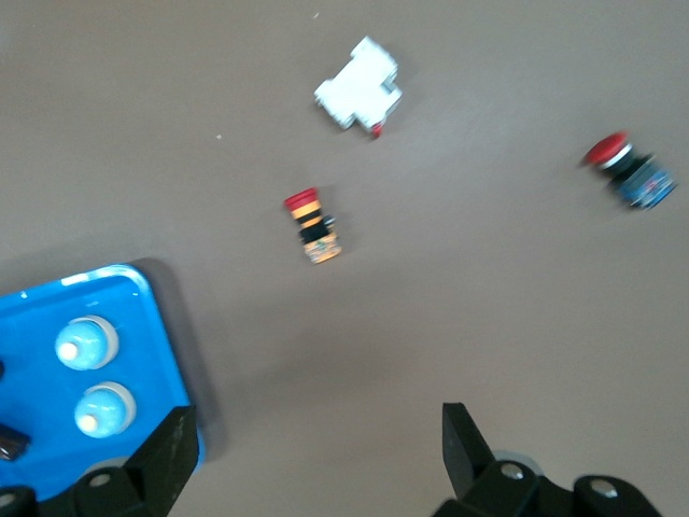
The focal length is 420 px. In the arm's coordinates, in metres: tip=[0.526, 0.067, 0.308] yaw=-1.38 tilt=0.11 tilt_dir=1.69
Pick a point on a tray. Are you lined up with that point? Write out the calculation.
Tray: pixel (160, 366)
Spot straight below the gripper: (366, 283)
Offset right in the picture: about -0.252 m
Offset up in the picture: about -0.106 m
Picture right, in the arm's axes = (cos(yaw), sin(yaw)) = (cos(-1.38), sin(-1.38)) = (0.190, -0.982)
Picture up, in the arm's axes = (-sin(yaw), cos(yaw)) = (0.982, 0.190)
Move = offset right * picture right + offset up * picture up = -0.252 * (0.190, -0.982) + (-0.106) * (0.982, 0.190) = (-0.152, 0.227) m
Goal = tip + move = (0.526, 0.067) + (-0.152, 0.227) = (0.374, 0.294) m
Distance to move = sqrt((-0.152)^2 + 0.227^2) = 0.273 m
Lined up (within 0.02 m)? 0.273 >= 0.02, so no
